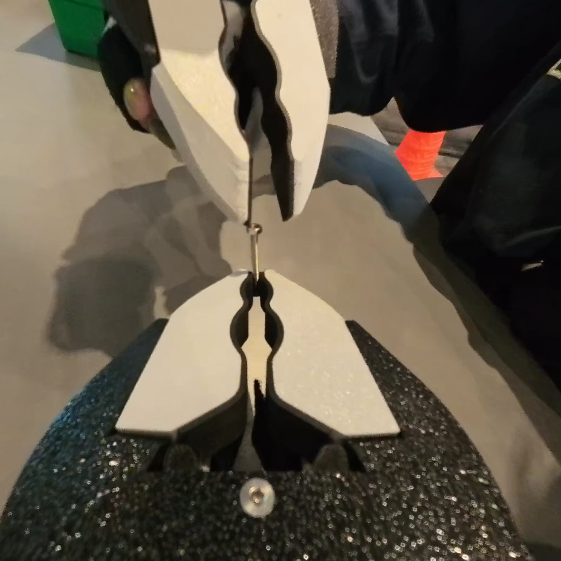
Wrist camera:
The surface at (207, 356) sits 8.0 cm from the camera.
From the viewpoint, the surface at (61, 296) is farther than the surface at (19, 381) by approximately 3.3 cm.
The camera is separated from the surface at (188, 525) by 4.4 cm.
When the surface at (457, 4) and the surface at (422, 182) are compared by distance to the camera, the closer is the surface at (457, 4).
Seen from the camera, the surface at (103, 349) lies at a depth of 15.1 cm.
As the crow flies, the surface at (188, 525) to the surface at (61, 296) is 16.8 cm.
